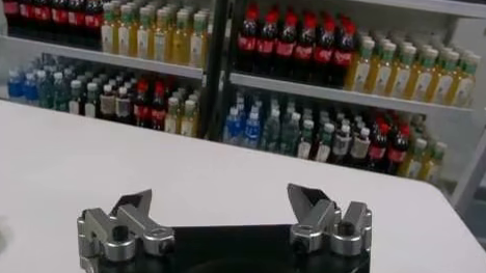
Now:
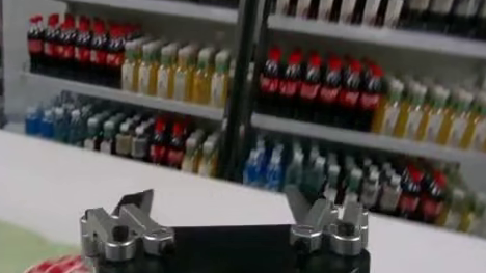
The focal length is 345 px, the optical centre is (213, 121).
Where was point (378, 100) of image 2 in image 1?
[350, 56]
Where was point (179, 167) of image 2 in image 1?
[162, 126]
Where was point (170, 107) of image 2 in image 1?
[152, 67]
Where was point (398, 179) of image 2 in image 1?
[367, 131]
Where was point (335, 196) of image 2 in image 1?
[309, 150]
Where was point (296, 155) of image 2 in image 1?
[273, 110]
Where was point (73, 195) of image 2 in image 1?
[62, 153]
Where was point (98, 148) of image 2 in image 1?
[82, 110]
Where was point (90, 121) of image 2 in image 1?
[74, 83]
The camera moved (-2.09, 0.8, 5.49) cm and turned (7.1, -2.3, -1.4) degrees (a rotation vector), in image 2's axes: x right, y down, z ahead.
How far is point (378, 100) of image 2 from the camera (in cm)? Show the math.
Same point in image 1: (350, 56)
Lens distortion: small
Corrected for the turn = (350, 56) rotated by (-7.1, 2.3, 1.4) degrees = (365, 102)
Shift in x = 365 - 378 = -13 px
Pixels from centre = 365 - 213 = 152 px
Depth = (focal length * move right - pixels from centre * move ahead) / shift = (345 * (-2.09) - 152 * 5.49) / (-13) = (-721.05 - 834.48) / (-13) = -1555.53 / (-13) = 119.7 cm
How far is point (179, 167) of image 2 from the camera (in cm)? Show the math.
Same point in image 1: (162, 126)
Lens distortion: small
Corrected for the turn = (162, 126) rotated by (-7.1, 2.3, 1.4) degrees = (175, 168)
Shift in x = 175 - 179 = -4 px, too small to triangulate
Depth ~ 141.8 cm
